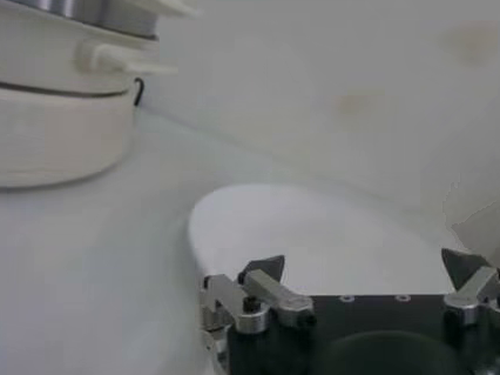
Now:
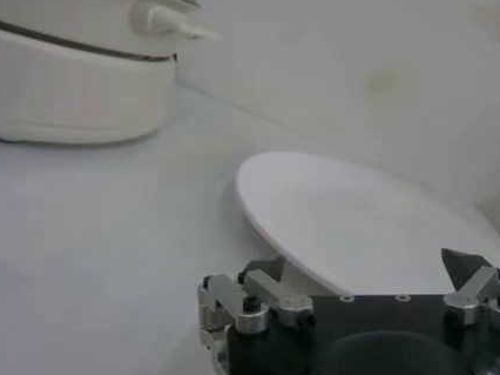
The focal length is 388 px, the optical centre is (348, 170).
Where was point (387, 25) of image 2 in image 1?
[357, 49]
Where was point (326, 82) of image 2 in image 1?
[298, 107]
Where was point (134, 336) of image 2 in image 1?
out of view
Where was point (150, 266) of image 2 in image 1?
[88, 324]
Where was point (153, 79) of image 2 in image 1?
[106, 116]
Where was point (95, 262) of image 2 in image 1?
[23, 325]
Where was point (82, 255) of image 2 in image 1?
[9, 318]
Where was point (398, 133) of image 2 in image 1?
[371, 156]
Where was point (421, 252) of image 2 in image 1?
[389, 284]
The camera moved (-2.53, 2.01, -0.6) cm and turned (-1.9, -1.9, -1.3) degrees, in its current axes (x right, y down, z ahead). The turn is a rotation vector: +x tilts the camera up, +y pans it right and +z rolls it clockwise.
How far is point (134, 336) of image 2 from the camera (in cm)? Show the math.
Match in image 1: out of view, so can't triangulate
Estimated depth: about 19.2 cm
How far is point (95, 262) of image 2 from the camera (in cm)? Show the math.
Match in image 1: (23, 325)
Lens distortion: small
Corrected for the turn = (23, 325) rotated by (1.9, 1.9, 1.3) degrees = (45, 299)
Shift in x = 45 - 95 = -50 px
Pixels from centre = 45 - 348 = -303 px
Depth = (focal length * move right - pixels from centre * move ahead) / shift = (388 * (-2.53) - (-303) * (-0.6)) / (-50) = (-981.64 - 181.8) / (-50) = -1163.44 / (-50) = 23.3 cm
